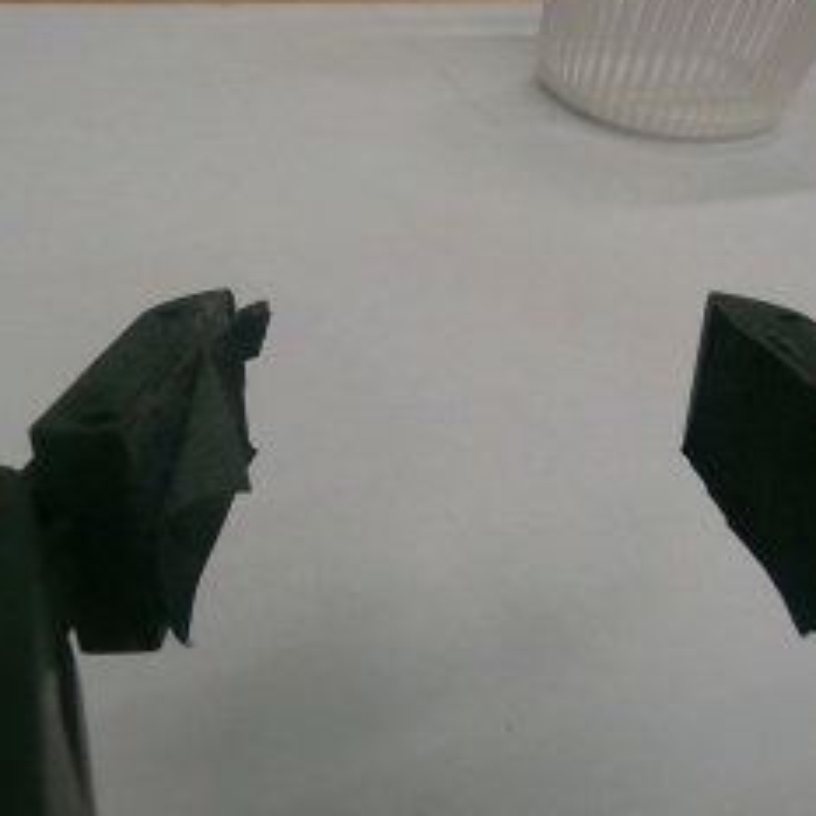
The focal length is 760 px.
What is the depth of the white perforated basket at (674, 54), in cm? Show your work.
Physical size ≈ 12.1 cm
Edge pixels: (537, 57), (814, 57)
Size in pixels = 814 - 537 = 277 px
Distance from the camera = focal length · physical size / size in pixels = 760 · 12.1 / 277 = 33.2 cm
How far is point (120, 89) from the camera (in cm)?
30.9
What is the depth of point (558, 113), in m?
0.347
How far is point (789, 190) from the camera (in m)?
0.321
